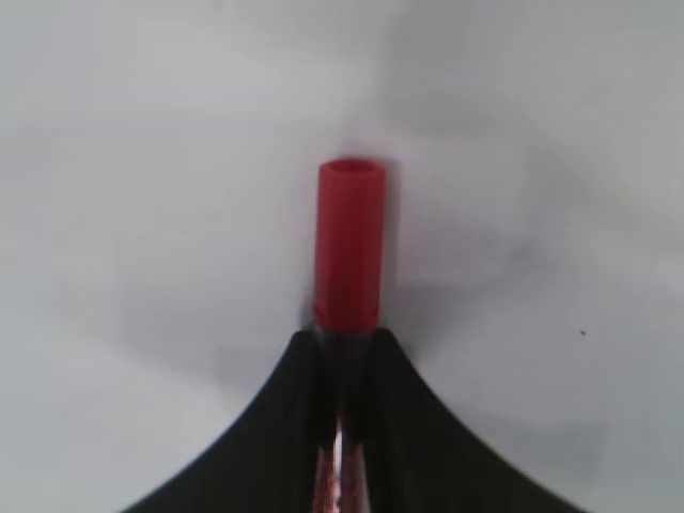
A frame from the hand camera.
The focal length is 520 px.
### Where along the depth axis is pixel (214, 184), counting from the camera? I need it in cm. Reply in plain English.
Roughly 11 centimeters from the viewpoint.

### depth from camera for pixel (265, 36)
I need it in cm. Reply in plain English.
10 centimeters from the camera.

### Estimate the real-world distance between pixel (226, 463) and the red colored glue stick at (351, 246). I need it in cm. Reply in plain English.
That's roughly 4 centimeters.

